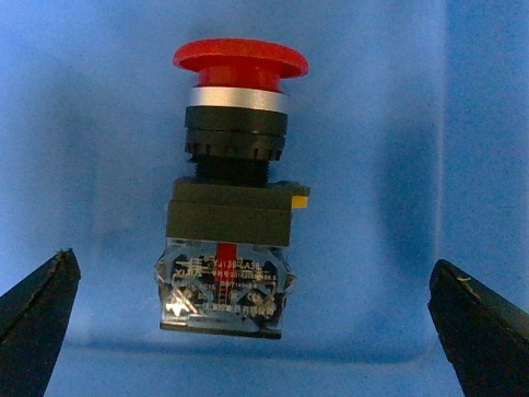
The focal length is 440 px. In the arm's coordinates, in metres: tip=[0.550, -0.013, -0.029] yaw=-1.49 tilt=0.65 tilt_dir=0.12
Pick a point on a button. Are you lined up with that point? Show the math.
Button: at (233, 196)
Going straight down, the gripper lands at: (242, 251)
Offset right in the image ≈ -0.003 m
Offset up in the image ≈ 0.014 m
Image right, in the arm's axes = (cos(yaw), sin(yaw)) = (cos(-1.49), sin(-1.49)) = (0.081, -0.997)
Image up, in the arm's axes = (-sin(yaw), cos(yaw)) = (0.997, 0.081)
Move = offset right × image right + offset up × image up = -0.003 × (0.081, -0.997) + 0.014 × (0.997, 0.081) = (0.014, 0.004) m
New position = tip + move = (0.550, -0.013) + (0.014, 0.004) = (0.564, -0.009) m
Distance to move = √(0.014² + 0.004²) = 0.015 m
Lined up (within 0.02 m)? 0.015 < 0.02, so yes
